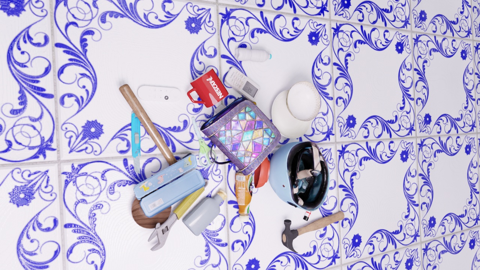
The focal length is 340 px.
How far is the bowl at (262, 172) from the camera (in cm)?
116.7
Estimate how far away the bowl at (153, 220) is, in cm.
104.1
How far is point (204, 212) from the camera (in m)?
1.093
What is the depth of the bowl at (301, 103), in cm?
123.6
